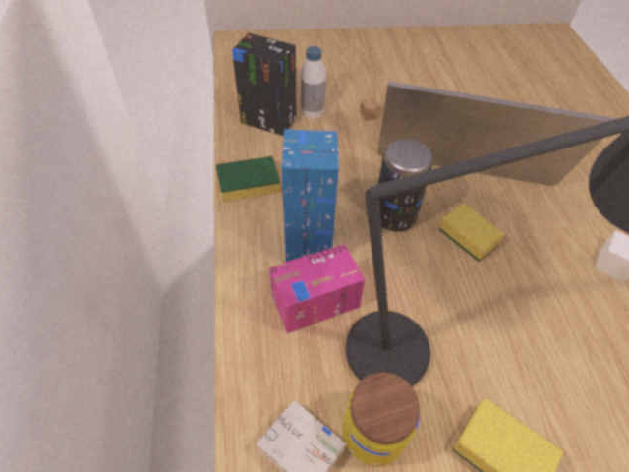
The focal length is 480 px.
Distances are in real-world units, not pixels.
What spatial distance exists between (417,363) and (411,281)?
5.65 inches

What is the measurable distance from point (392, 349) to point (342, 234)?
0.732 ft

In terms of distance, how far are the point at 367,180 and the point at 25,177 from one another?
54.7 cm

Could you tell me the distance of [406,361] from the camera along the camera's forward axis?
64.0 cm

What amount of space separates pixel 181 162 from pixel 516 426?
1669 mm

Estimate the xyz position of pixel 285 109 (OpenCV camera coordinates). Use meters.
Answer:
(-0.054, -0.238, 0.907)

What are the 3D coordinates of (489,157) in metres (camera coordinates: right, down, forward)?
(0.143, -0.063, 0.381)

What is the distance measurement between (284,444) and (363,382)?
0.403ft

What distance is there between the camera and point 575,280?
29.41 inches

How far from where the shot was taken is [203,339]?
1.478 m

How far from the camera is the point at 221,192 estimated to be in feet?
2.674

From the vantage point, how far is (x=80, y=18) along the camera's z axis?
41.24 inches

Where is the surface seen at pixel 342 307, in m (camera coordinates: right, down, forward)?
(0.041, 0.102, 0.687)

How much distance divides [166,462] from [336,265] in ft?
2.987

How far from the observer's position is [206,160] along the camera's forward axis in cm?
196.2

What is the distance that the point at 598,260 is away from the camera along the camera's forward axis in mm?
761

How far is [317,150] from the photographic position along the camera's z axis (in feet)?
2.015

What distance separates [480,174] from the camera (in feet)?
2.928
